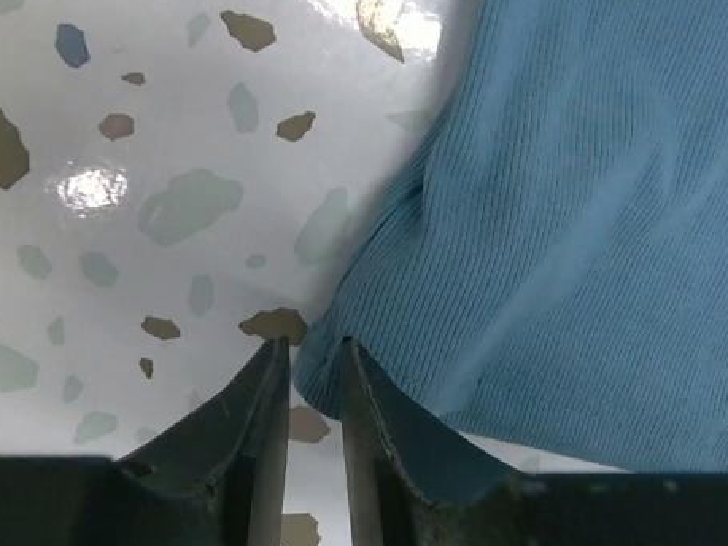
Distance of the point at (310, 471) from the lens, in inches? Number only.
7.3
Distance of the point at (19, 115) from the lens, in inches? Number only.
5.7
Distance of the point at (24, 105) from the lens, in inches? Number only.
5.7
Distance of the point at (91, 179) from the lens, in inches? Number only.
6.0
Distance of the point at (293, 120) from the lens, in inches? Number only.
6.1
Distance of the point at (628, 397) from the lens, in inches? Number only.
7.6
